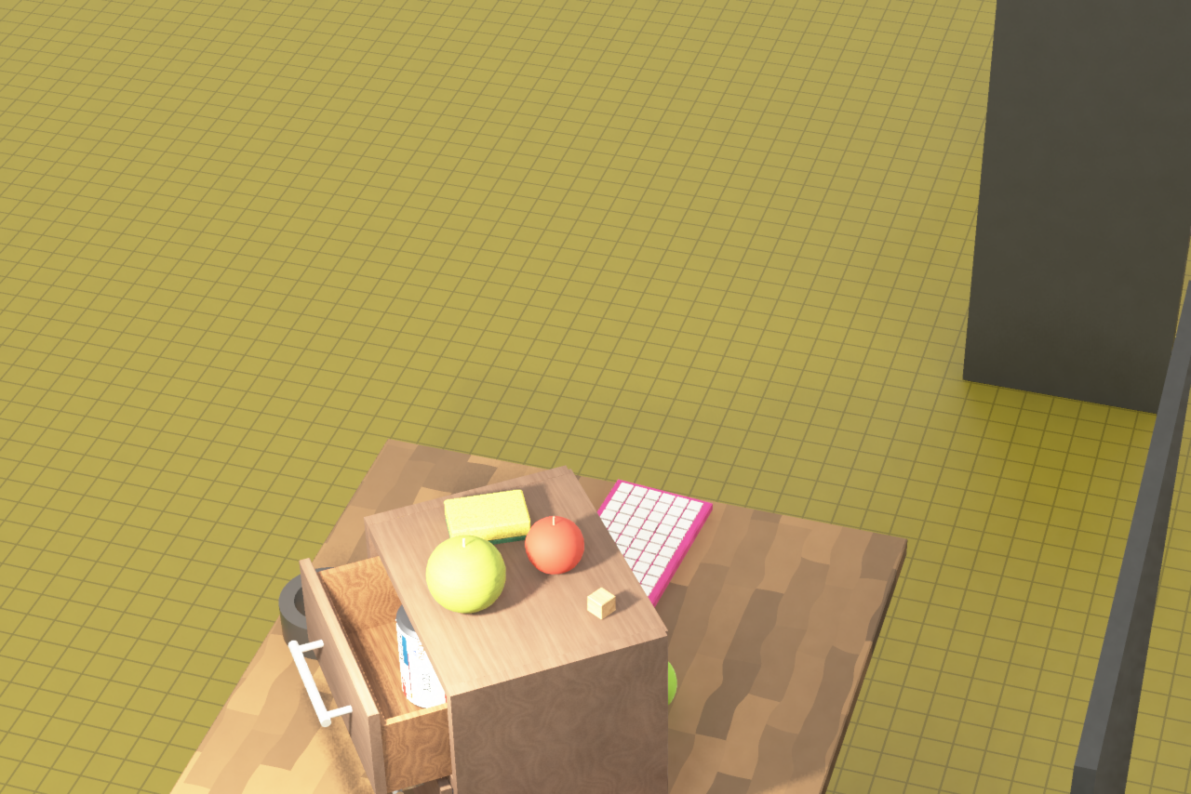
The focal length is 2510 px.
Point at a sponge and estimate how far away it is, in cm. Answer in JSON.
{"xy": [489, 517], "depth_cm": 270.7}
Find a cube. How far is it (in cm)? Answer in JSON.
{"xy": [601, 603], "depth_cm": 260.5}
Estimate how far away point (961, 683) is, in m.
3.838
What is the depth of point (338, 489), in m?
4.230
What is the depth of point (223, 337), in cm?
457.7
